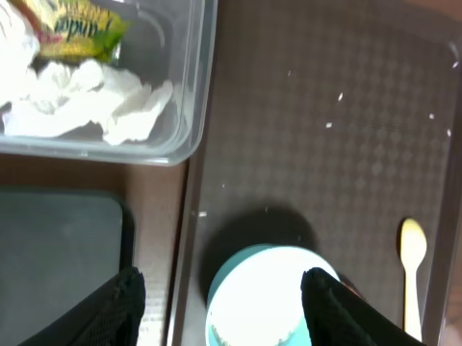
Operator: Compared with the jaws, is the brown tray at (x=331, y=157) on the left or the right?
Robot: right
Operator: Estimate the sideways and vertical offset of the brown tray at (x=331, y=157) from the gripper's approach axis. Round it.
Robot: 11 cm right and 5 cm down
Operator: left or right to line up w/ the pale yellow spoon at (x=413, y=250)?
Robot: right
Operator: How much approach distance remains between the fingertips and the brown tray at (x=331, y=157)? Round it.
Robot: 21 cm
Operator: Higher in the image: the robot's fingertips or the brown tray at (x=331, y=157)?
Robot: the brown tray at (x=331, y=157)
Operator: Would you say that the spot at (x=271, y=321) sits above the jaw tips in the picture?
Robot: no
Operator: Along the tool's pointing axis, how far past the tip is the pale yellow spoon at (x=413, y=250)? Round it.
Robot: 19 cm
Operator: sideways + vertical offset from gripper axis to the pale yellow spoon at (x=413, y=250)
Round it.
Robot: 20 cm right and 15 cm down
